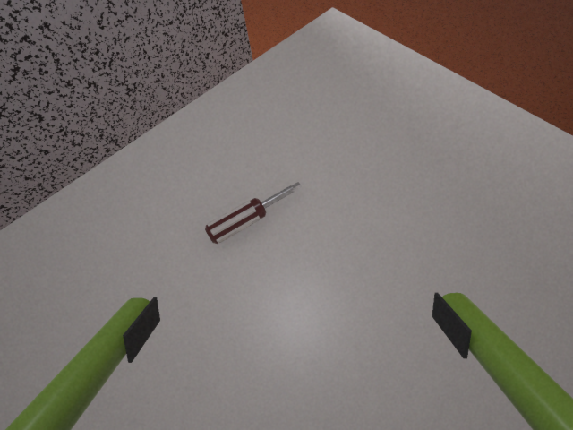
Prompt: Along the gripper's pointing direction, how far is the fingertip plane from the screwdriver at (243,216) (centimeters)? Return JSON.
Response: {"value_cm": 22}

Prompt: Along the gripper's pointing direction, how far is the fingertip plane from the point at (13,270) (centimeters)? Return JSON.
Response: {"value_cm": 22}

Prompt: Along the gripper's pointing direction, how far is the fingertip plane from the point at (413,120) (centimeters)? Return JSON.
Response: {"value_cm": 32}

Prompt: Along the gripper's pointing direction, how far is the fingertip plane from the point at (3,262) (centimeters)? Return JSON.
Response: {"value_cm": 22}

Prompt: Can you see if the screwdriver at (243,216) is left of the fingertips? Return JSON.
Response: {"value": true}

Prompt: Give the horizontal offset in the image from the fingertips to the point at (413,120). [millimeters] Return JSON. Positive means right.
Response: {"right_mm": 158}

